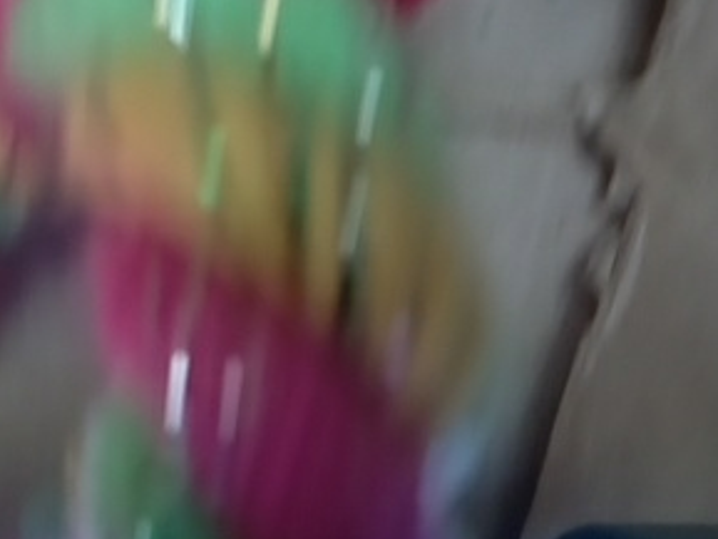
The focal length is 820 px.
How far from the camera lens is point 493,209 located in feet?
0.366

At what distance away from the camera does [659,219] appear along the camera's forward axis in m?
0.114

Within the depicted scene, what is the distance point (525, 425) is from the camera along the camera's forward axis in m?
0.115

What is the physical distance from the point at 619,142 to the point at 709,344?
1.21 inches

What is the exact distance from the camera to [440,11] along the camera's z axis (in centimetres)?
10.8

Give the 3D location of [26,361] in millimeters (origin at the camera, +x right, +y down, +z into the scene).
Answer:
(-42, 12, 100)

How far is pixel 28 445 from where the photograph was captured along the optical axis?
10.0 centimetres

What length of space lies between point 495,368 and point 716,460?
35 mm

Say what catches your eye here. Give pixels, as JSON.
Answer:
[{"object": "multicolored rope", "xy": [204, 311]}]

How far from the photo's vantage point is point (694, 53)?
4.27 inches

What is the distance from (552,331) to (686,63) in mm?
37

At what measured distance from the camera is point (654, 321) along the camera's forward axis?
4.58 inches

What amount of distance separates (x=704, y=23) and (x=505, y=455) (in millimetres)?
59

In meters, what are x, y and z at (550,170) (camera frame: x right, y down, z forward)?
(0.025, -0.013, 0.113)

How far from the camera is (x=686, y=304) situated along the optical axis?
0.117 meters
